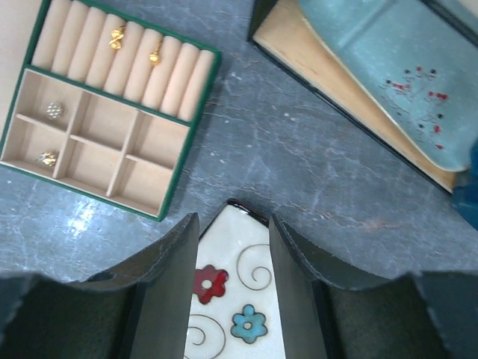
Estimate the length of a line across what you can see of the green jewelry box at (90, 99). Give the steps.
Actual size ≈ 15.1 cm
Edge pixels: (20, 74), (193, 136)
Size in pixels = √((193 − 20)² + (136 − 74)²) = 184 px
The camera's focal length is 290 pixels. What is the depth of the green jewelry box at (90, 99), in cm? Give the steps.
Depth = focal length × actual size ÷ size in pixels = 290 × 15.1 ÷ 184 = 23.8 cm
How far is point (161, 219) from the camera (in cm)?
25.5
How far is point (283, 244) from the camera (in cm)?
10.7
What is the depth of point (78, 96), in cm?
24.4
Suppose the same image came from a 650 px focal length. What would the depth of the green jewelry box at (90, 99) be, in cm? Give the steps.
Depth = focal length × actual size ÷ size in pixels = 650 × 15.1 ÷ 184 = 53.3 cm
